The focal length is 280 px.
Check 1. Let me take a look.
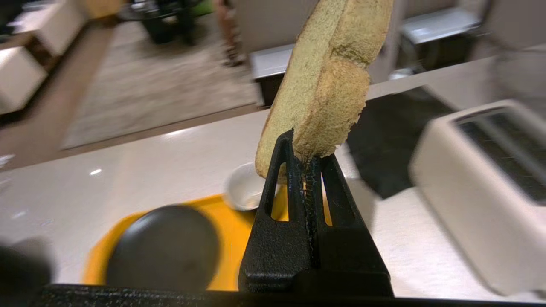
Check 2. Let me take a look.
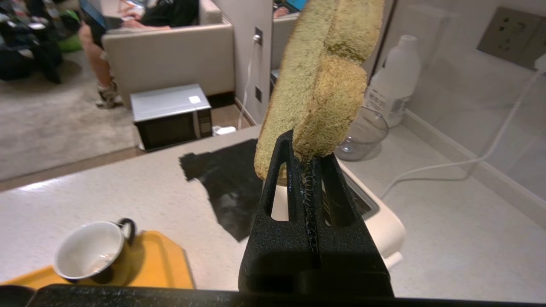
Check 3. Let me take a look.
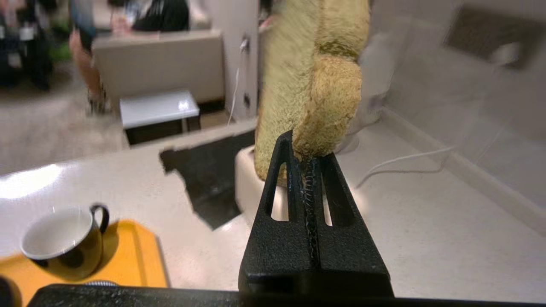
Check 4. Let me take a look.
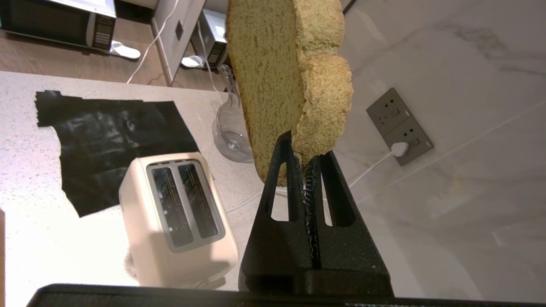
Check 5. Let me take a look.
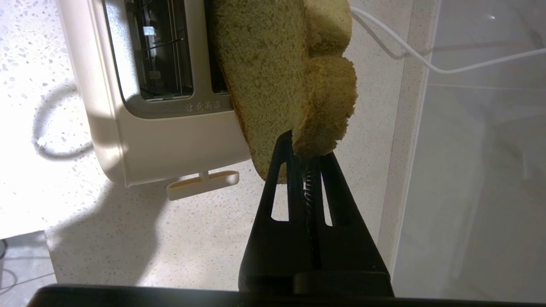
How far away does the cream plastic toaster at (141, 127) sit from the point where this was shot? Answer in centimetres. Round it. 15 cm
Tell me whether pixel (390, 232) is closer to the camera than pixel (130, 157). nope
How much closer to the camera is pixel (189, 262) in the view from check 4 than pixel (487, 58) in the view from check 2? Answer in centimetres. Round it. 20 cm
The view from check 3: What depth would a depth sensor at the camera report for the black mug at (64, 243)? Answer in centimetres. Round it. 39 cm
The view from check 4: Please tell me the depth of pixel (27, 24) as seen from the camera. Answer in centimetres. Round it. 134 cm
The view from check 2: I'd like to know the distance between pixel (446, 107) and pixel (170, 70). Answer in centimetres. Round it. 167 cm
